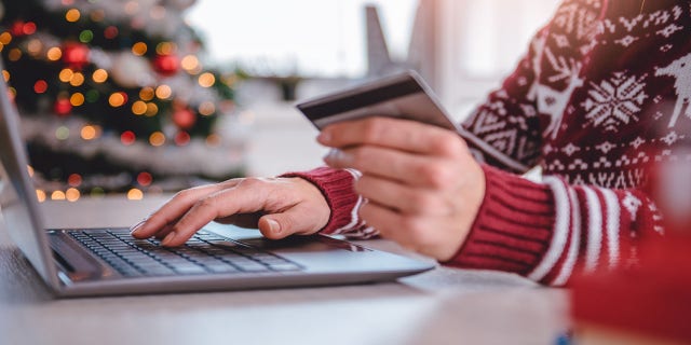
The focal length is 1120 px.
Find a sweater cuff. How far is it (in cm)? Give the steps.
Position in the image: (509, 225)
Endpoints: (485, 268), (532, 182)
Apparent span = sqrt((532 - 485)^2 + (268 - 182)^2) = 98 px
True span: about 6.1 cm
Depth = focal length * true span / apparent span = 1120 * 6.1 / 98 = 69.7 cm
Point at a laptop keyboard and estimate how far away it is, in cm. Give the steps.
Position in the image: (179, 257)
Endpoints: (69, 233), (300, 267)
Apparent span = sqrt((300 - 69)^2 + (267 - 233)^2) = 233 px
True span: about 14.9 cm
Depth = focal length * true span / apparent span = 1120 * 14.9 / 233 = 71.6 cm
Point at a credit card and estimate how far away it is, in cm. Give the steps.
Position in the image: (380, 104)
Endpoints: (296, 106), (436, 101)
Apparent span = sqrt((436 - 296)^2 + (106 - 101)^2) = 140 px
True span: about 7.8 cm
Depth = focal length * true span / apparent span = 1120 * 7.8 / 140 = 62.4 cm
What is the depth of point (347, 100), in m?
0.624
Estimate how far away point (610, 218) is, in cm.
71.2
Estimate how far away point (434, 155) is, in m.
0.635
